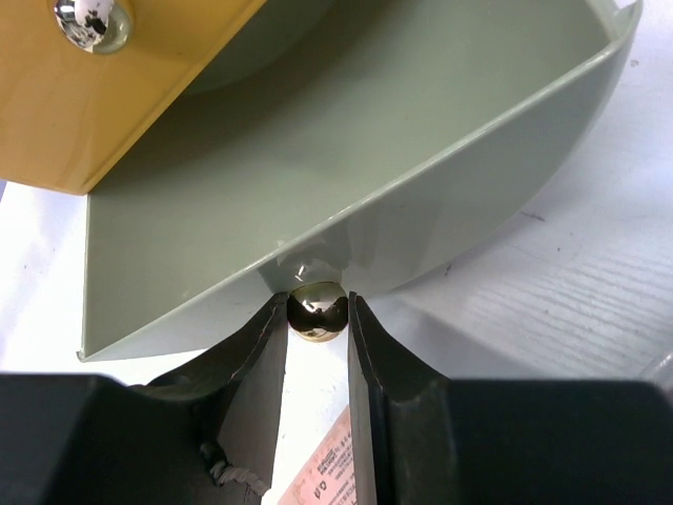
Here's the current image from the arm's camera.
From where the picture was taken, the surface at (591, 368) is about 14.2 centimetres away.
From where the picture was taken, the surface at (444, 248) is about 14.3 centimetres away.
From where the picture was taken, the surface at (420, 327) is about 18.5 centimetres away.
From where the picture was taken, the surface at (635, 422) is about 3.2 centimetres away.
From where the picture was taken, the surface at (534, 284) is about 15.8 centimetres away.
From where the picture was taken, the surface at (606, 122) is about 15.2 centimetres away.
